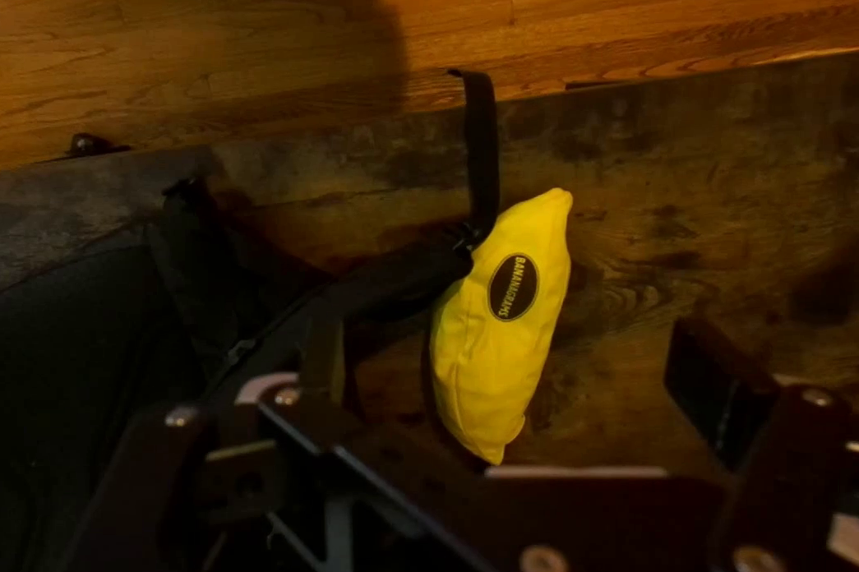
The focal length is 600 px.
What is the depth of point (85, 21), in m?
1.14
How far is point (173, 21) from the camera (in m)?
1.14
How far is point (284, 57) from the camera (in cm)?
115.3
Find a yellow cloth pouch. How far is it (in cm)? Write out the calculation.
Location: (500, 306)
Edges: (457, 437), (537, 196)
Apparent size = √((537 − 457)² + (437 − 196)²) = 254 px
Actual size ≈ 18.2 cm
Depth = focal length × actual size ÷ apparent size = 600 × 18.2 ÷ 254 = 43.0 cm
